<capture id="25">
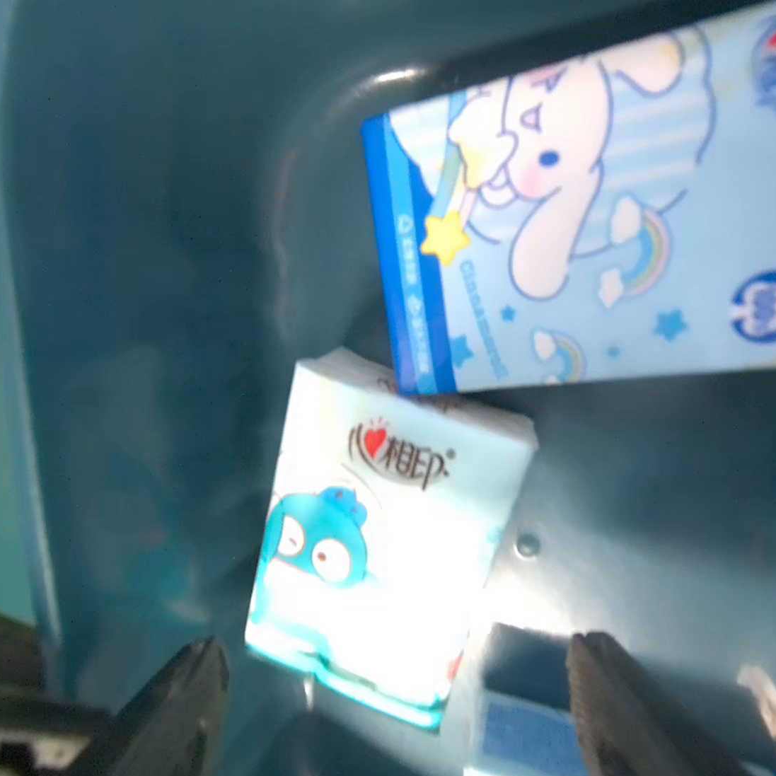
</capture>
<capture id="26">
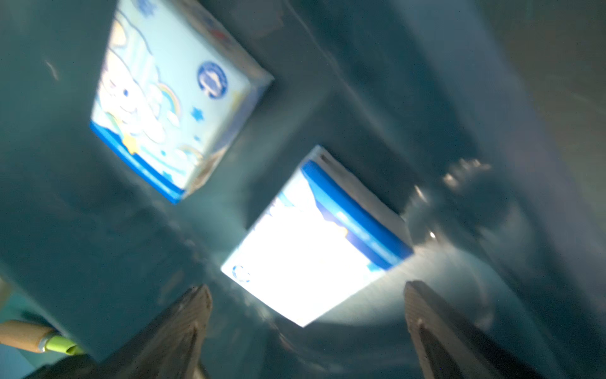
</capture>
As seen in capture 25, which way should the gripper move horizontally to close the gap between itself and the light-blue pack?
Right.
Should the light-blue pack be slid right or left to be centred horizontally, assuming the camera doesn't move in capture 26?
Right.
